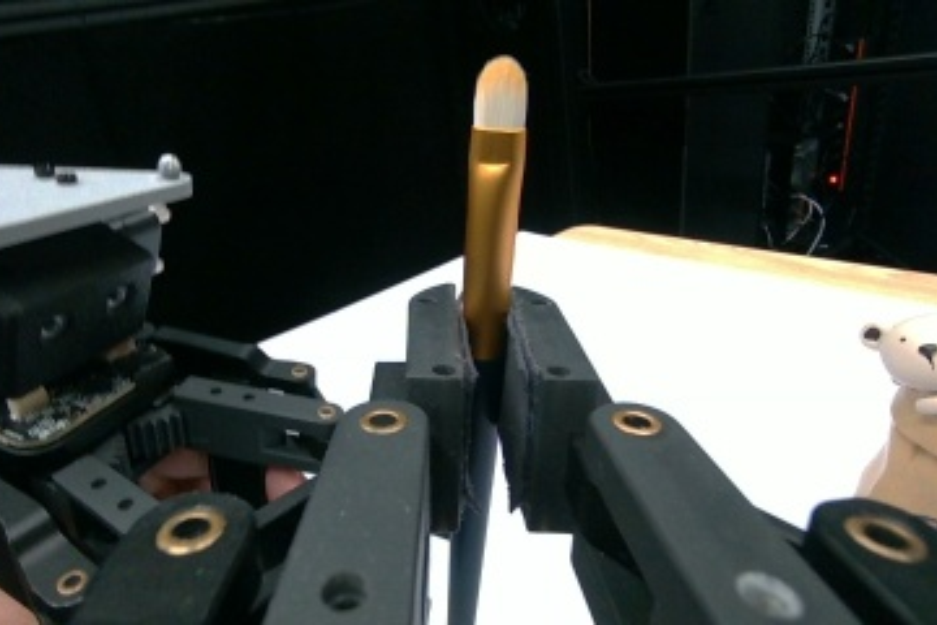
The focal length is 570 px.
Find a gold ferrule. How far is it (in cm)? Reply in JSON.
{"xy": [495, 157], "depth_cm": 8.9}
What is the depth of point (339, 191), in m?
1.217
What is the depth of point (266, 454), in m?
0.170
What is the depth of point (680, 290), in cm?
45.2
